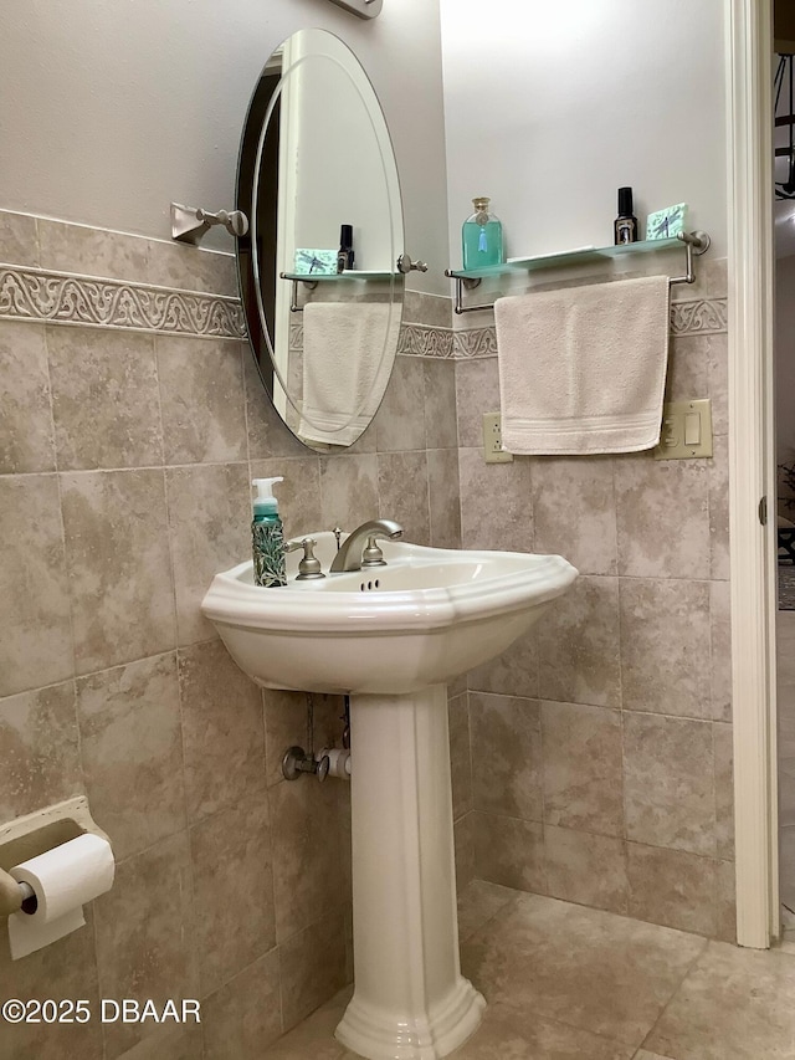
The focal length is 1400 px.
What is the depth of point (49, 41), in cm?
190.0
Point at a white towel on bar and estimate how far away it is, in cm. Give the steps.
Position in the image: (583, 367)
Edges: (506, 447), (667, 278)
Size in pixels = √((667 − 506)² + (447 − 278)²) = 233 px
Physical size ≈ 40.7 cm
Distance from the camera = focal length × physical size ÷ size in pixels = 1400 × 40.7 ÷ 233 = 244.5 cm
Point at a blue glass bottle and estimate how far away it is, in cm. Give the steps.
Position in the image: (482, 237)
Edges: (481, 267), (482, 198)
Size in pixels = √((482 − 481)² + (267 − 198)²) = 69 px
Physical size ≈ 12.6 cm
Distance from the camera = focal length × physical size ÷ size in pixels = 1400 × 12.6 ÷ 69 = 255.7 cm
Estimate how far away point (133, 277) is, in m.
2.000
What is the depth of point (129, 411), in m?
1.999
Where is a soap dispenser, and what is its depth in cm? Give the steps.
Position in the image: (267, 536)
Edges: (265, 479), (270, 587)
Size in pixels = √((270 − 265)² + (587 − 479)²) = 108 px
Physical size ≈ 16.1 cm
Distance from the camera = focal length × physical size ÷ size in pixels = 1400 × 16.1 ÷ 108 = 208.7 cm
